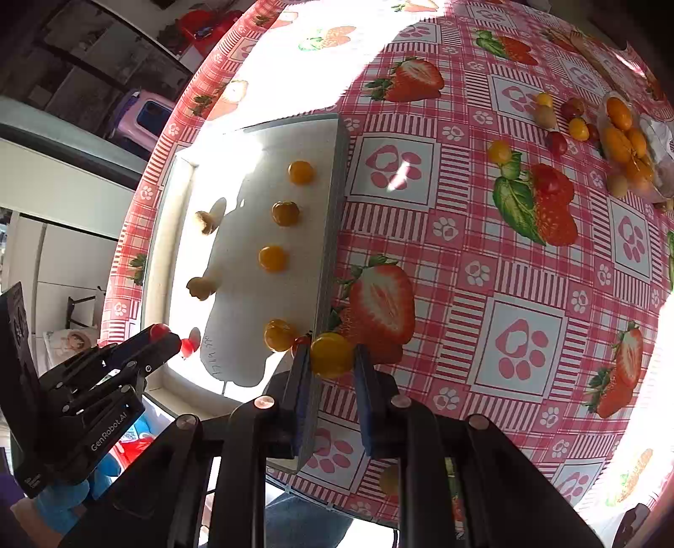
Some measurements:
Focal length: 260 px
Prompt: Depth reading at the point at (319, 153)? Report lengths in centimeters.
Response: 21.3

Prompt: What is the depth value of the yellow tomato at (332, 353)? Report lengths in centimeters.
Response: 11.6

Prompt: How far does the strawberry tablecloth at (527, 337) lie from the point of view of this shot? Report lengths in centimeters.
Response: 14.7

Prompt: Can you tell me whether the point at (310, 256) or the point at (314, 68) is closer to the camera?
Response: point at (310, 256)

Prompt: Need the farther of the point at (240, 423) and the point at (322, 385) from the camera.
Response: point at (322, 385)

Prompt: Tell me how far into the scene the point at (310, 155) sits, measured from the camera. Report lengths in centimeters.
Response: 21.6

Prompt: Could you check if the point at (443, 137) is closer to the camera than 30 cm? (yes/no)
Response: Yes.

